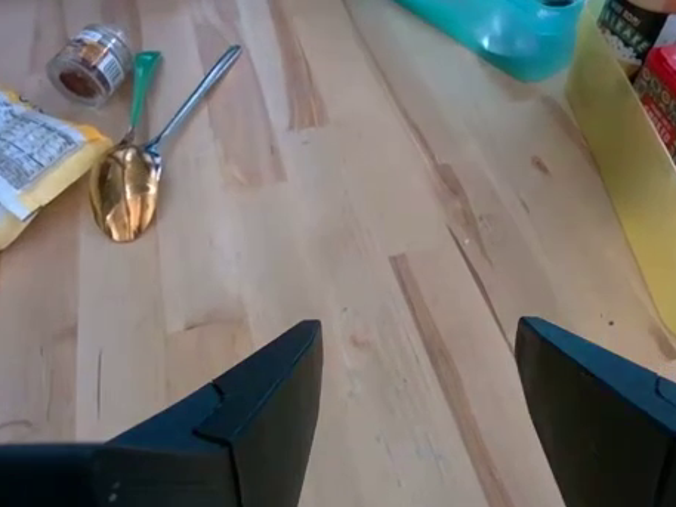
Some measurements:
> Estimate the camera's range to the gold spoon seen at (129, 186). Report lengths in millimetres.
304 mm
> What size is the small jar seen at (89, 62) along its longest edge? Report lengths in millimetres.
65 mm
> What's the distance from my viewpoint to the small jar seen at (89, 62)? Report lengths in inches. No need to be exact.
13 in
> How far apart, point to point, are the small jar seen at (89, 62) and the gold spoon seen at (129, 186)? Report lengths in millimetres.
114 mm
